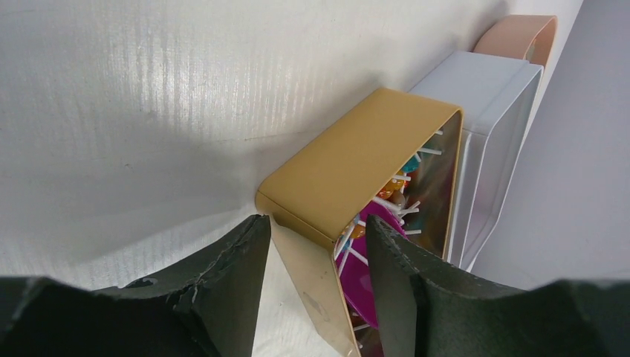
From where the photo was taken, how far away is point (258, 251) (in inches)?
4.87

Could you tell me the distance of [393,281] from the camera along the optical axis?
0.093m

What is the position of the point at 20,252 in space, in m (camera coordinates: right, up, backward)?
(-0.088, -0.021, -0.093)

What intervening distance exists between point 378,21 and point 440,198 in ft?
0.430

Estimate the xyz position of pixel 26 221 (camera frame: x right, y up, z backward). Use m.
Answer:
(-0.085, -0.011, -0.092)

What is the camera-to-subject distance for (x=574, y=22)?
0.576 meters

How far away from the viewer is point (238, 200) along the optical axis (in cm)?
14.9

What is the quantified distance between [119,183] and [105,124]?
0.021 m

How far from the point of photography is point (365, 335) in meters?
0.270

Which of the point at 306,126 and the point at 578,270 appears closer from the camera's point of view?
the point at 306,126

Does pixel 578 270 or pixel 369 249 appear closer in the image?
pixel 369 249

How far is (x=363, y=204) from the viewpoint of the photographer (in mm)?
131

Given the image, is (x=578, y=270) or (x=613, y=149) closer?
(x=613, y=149)

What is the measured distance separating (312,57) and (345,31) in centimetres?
2.5

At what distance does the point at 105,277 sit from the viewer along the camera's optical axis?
0.115 m

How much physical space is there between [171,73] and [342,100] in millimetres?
94

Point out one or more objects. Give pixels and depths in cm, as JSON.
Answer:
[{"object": "gold tin", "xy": [356, 149], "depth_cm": 15.6}]

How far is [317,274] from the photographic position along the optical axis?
15.9 cm
